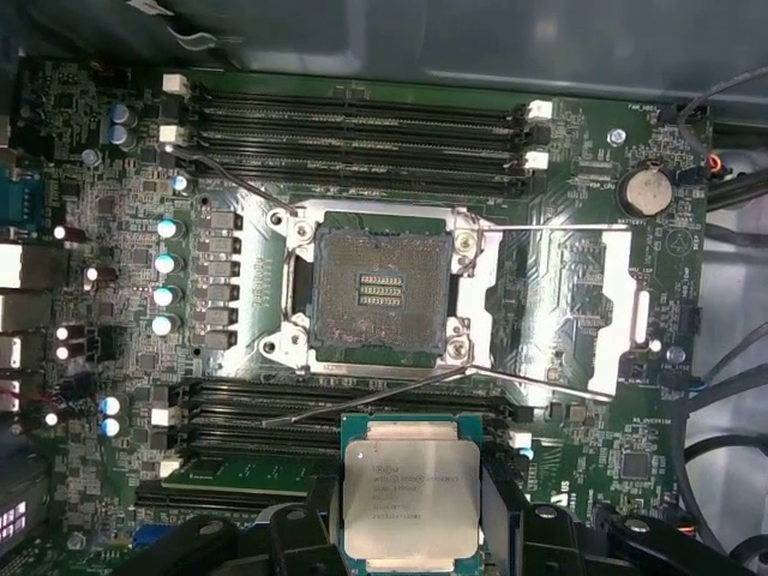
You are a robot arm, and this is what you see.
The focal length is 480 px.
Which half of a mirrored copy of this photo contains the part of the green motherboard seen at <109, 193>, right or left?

right

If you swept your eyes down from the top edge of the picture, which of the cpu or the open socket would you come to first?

the open socket

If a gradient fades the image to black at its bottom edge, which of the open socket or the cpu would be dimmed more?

the cpu

